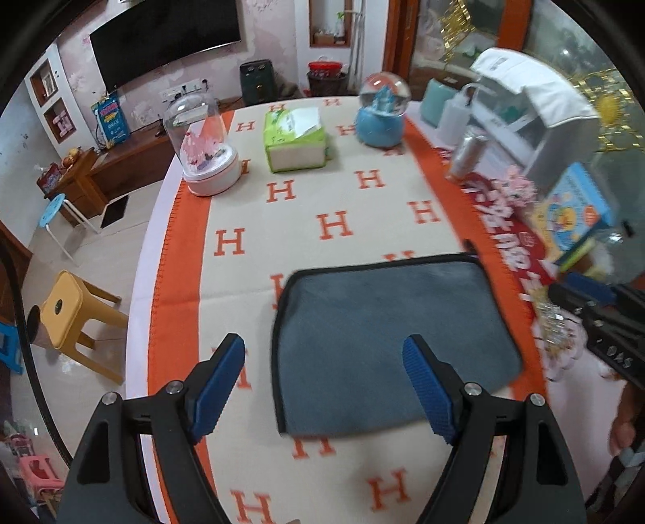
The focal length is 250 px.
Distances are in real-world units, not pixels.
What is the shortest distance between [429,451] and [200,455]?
25.7cm

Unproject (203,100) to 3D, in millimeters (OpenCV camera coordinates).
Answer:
(-173, -255, 270)

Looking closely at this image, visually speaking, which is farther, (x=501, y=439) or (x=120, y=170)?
(x=120, y=170)

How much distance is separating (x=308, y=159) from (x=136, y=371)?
41.6 cm

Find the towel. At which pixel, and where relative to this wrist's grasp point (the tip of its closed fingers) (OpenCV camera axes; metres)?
(387,335), offset (0.073, 0.033, 0.128)

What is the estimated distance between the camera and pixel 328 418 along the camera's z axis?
0.674 ft

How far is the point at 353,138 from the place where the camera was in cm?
46.0

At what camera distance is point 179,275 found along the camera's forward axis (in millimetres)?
308

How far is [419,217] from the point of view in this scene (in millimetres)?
356

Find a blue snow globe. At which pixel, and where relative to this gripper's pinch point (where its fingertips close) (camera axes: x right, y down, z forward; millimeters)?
[383,113], offset (118, -334, 255)

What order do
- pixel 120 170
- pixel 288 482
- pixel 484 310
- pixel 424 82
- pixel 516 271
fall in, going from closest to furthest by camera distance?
pixel 288 482
pixel 484 310
pixel 516 271
pixel 424 82
pixel 120 170

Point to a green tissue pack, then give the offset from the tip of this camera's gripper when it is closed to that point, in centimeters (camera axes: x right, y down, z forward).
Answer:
[294,141], offset (-4.2, -24.5, 22.6)

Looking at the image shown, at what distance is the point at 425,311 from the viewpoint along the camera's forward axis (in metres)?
0.27

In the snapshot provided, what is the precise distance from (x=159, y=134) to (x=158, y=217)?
1.50 metres

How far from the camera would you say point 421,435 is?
0.21m

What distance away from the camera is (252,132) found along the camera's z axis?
482 mm

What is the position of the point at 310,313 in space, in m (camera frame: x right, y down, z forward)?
(-0.012, 0.045, 0.271)

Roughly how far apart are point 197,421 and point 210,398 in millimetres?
13

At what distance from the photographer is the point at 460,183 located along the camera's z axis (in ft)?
1.30

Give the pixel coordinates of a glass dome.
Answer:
(204, 153)

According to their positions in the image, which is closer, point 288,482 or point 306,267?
point 288,482
